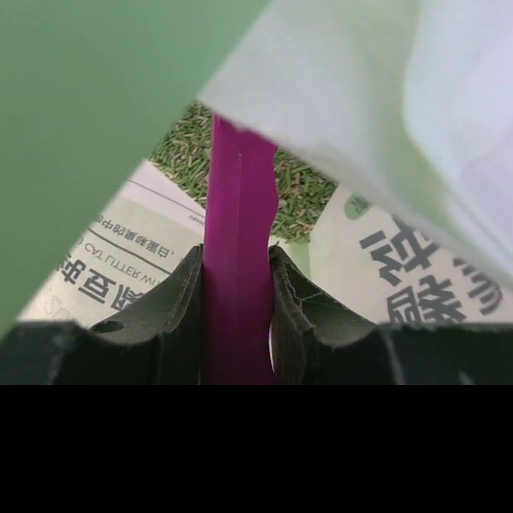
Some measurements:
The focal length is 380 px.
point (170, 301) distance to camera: 3.5 inches
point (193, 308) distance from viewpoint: 3.7 inches
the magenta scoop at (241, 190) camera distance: 5.1 inches
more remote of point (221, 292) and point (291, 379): point (221, 292)
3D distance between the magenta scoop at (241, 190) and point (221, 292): 1.4 inches
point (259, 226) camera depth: 4.9 inches
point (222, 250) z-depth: 4.7 inches
